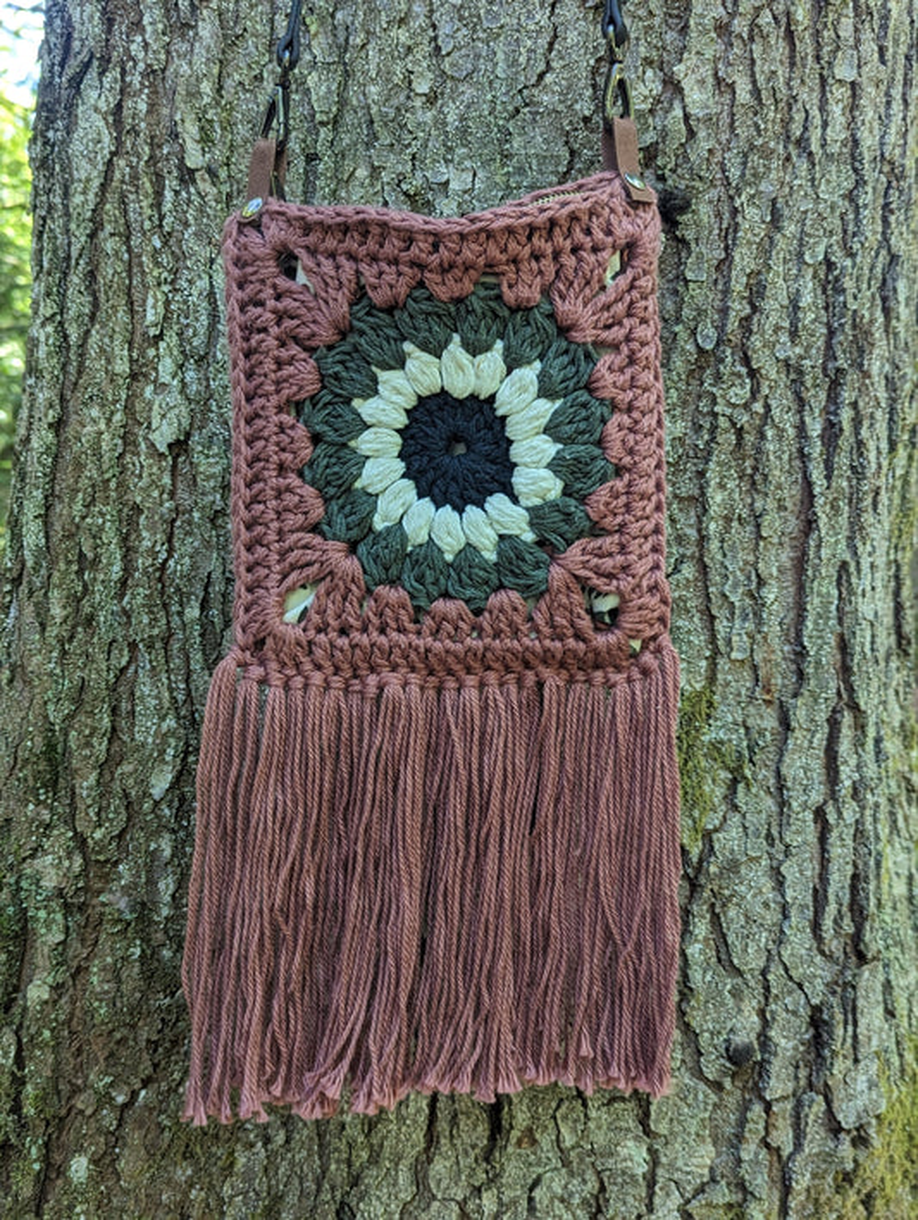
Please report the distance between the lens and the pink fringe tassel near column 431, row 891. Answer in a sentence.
The pink fringe tassel near column 431, row 891 appears at a camera distance of 46.3 cm.

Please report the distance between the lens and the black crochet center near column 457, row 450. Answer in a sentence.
The black crochet center near column 457, row 450 appears at a camera distance of 48.5 cm.

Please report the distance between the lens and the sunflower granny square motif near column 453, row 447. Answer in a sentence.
The sunflower granny square motif near column 453, row 447 appears at a camera distance of 48.5 cm.

